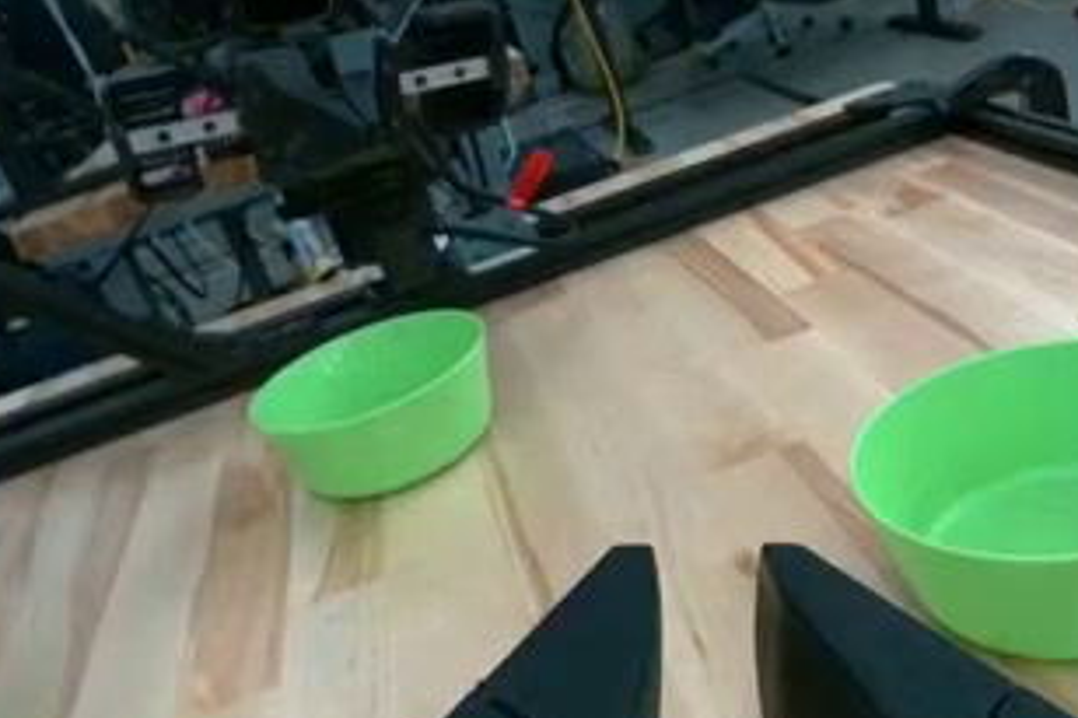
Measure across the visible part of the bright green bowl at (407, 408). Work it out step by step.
True size ≈ 10.0 cm
Edge pixels: (279, 447), (489, 368)
Size in the image = √((489 − 279)² + (447 − 368)²) = 224 px
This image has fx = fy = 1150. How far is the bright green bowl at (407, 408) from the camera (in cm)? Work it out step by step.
Distance from the camera = focal length × true size / size in the image = 1150 × 10.0 / 224 = 51.3 cm
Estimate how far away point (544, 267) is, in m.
0.72
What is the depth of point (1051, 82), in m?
0.72
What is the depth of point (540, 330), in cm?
65.4
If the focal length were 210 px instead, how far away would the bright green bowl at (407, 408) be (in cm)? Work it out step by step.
Distance from the camera = focal length × true size / size in the image = 210 × 10.0 / 224 = 9.4 cm
